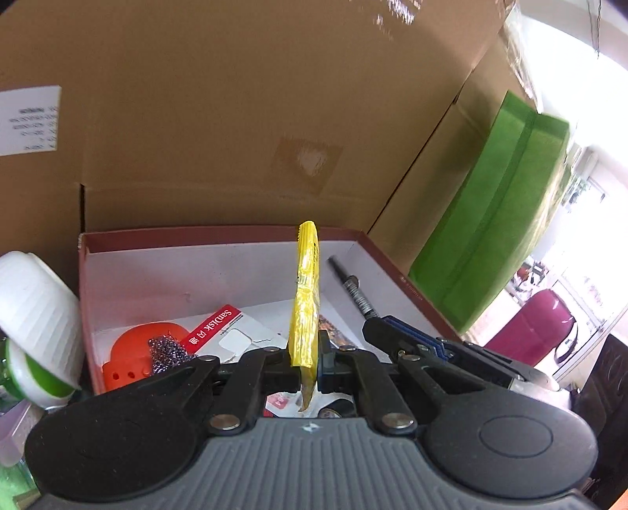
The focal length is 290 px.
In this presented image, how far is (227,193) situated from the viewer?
0.713ft

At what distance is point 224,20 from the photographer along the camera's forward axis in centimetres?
11.6

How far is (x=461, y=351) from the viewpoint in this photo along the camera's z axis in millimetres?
172

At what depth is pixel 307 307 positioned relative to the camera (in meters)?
0.119

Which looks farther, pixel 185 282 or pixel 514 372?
pixel 185 282

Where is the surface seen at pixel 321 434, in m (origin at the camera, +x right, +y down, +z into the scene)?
(0.003, 0.037, 0.056)

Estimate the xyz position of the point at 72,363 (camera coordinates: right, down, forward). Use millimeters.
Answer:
(-143, 60, 125)

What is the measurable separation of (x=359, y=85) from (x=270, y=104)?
80 mm

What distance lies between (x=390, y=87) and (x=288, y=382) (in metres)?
0.247

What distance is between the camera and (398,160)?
308mm

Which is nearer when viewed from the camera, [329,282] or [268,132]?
[268,132]

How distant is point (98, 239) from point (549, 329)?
0.400 m

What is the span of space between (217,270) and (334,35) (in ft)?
0.692

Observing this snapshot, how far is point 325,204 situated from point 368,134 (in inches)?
3.31

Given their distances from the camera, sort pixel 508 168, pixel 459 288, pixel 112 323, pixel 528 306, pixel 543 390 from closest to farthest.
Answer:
pixel 543 390 → pixel 112 323 → pixel 528 306 → pixel 508 168 → pixel 459 288

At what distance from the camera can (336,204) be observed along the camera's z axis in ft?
1.013

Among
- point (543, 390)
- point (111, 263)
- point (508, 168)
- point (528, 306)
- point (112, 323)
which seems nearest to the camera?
point (543, 390)

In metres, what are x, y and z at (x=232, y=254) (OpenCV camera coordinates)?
(-0.064, -0.009, 0.243)

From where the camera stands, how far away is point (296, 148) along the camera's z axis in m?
0.222

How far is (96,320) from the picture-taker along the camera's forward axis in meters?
0.194

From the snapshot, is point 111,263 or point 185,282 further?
point 185,282

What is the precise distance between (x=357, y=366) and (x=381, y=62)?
0.228 metres

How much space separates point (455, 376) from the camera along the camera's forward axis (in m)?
0.076
